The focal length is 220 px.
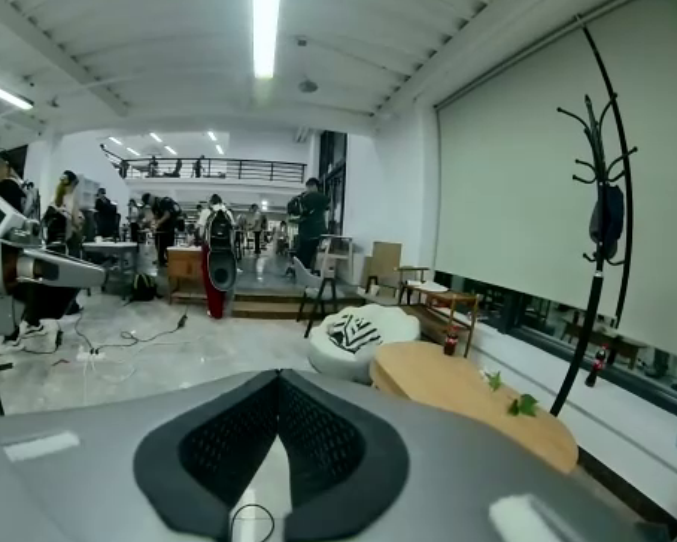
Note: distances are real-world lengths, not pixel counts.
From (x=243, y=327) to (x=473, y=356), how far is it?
211.5cm

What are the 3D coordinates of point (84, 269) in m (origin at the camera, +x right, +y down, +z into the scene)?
(-0.278, 0.004, 0.153)

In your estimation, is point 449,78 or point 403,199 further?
point 403,199

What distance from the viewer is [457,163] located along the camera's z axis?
2108 millimetres

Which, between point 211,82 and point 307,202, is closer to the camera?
point 211,82

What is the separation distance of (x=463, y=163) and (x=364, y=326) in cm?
178.8

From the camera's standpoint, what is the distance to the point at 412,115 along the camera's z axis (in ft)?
7.742

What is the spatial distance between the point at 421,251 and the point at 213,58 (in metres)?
2.999

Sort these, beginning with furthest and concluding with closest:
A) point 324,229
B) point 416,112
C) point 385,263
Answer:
point 324,229, point 385,263, point 416,112

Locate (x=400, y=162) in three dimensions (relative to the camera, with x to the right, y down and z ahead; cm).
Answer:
(80.9, -132.2, 268.8)

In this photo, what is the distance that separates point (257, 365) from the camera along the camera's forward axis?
1.605 meters

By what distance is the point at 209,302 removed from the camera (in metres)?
2.204

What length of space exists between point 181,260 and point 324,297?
5.965ft

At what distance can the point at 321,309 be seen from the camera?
2.779 m

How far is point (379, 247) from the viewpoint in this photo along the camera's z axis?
3138mm

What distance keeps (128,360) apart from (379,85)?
149.53 inches

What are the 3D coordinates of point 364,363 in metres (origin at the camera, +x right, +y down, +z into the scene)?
(0.186, 0.607, 1.484)

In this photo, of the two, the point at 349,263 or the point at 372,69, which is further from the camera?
the point at 349,263

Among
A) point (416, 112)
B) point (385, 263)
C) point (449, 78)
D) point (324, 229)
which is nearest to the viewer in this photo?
point (449, 78)

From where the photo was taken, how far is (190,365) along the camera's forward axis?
1.377 m

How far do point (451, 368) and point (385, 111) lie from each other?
120.74 inches

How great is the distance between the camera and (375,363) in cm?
113.3

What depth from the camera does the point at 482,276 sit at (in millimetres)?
1919
